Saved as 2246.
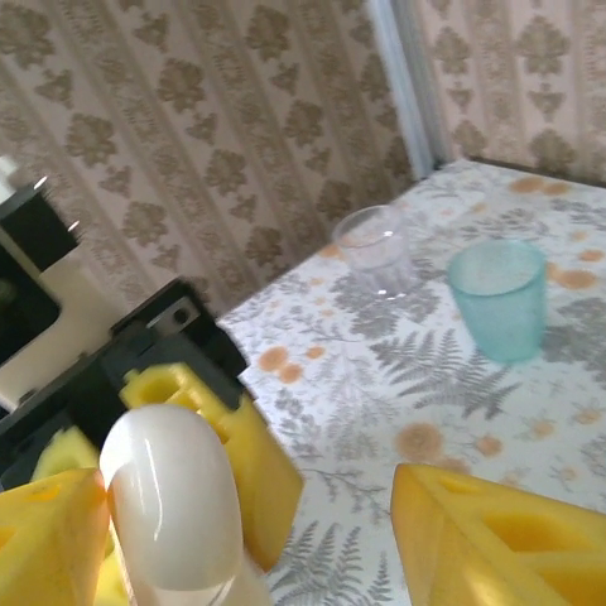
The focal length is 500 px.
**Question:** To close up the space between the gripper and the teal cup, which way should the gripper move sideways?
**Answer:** right

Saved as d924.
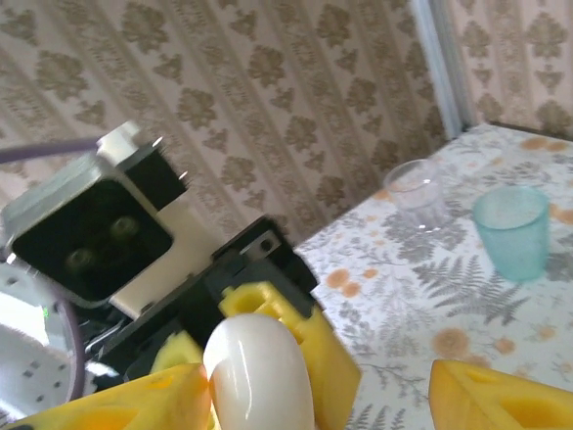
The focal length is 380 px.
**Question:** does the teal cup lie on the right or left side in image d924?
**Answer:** right

